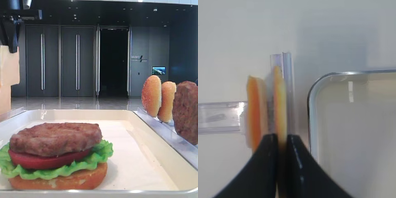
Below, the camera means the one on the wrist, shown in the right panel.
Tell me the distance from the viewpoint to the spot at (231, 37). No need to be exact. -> From where the picture was taken, the spot at (231, 37) is about 11 in away.
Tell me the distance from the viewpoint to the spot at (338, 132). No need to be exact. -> From where the picture was taken, the spot at (338, 132) is about 11 in away.
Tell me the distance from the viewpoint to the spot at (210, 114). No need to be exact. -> From where the picture was taken, the spot at (210, 114) is about 11 in away.
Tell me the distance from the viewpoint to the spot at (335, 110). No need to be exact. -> From where the picture was taken, the spot at (335, 110) is about 11 in away.
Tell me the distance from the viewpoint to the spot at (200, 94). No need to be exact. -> From where the picture was taken, the spot at (200, 94) is about 11 in away.
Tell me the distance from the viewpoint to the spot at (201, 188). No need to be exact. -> From where the picture was taken, the spot at (201, 188) is about 11 in away.
